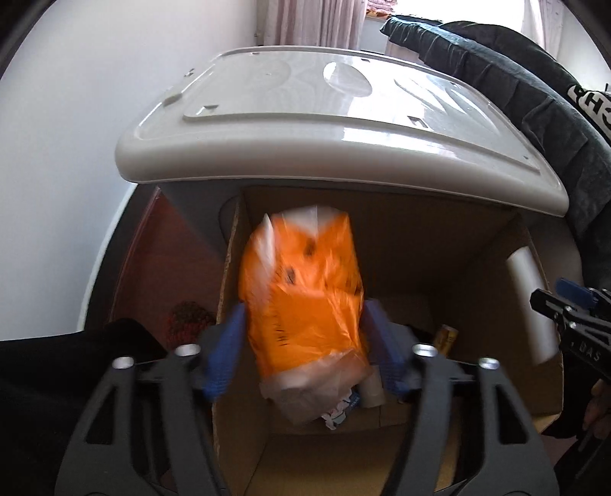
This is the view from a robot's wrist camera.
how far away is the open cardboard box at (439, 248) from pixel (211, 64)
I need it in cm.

48.7

